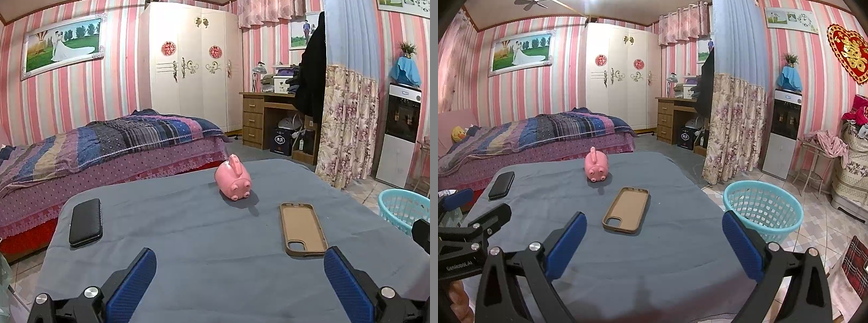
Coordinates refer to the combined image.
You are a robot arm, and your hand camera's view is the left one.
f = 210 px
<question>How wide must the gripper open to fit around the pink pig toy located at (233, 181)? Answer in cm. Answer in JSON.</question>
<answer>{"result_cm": 7.6}</answer>
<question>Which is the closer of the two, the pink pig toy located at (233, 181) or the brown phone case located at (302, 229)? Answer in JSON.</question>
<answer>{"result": "brown phone case"}</answer>
